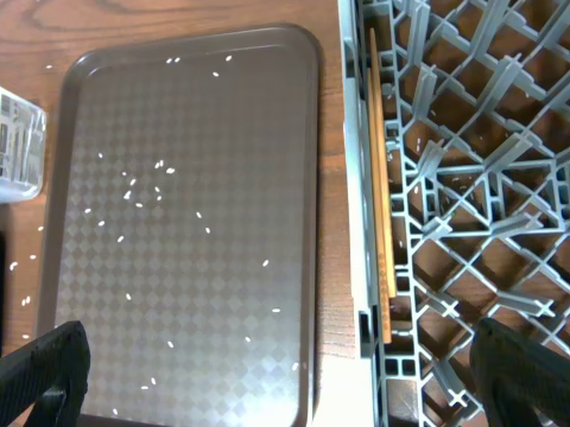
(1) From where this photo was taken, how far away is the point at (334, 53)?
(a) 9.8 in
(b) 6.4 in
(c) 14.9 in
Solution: (c)
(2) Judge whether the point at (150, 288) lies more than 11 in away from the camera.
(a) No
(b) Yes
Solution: (b)
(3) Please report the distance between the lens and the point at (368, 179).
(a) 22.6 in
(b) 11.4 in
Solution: (b)
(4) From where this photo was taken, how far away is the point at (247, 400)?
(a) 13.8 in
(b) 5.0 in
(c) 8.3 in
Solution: (a)
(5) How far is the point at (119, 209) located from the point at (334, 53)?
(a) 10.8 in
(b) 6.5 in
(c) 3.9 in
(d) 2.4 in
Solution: (a)
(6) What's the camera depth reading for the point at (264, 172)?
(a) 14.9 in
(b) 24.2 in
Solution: (a)
